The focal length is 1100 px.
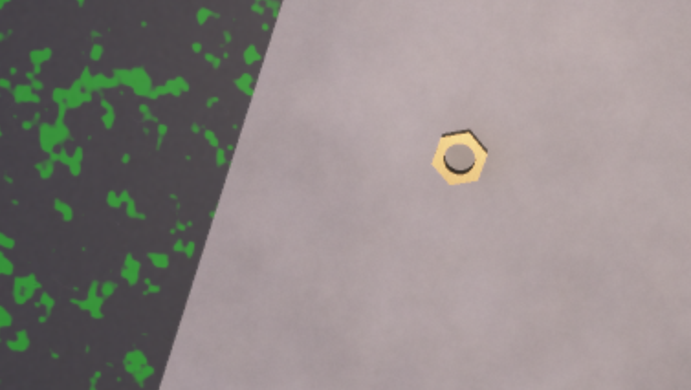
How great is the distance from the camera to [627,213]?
1.434 feet

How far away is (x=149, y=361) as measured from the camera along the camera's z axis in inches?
18.85

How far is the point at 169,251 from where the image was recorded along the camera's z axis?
46.7 cm

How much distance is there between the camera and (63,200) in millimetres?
468

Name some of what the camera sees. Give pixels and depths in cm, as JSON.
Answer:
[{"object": "nut", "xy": [459, 174], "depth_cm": 43.3}]

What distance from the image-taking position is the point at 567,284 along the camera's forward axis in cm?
44.7
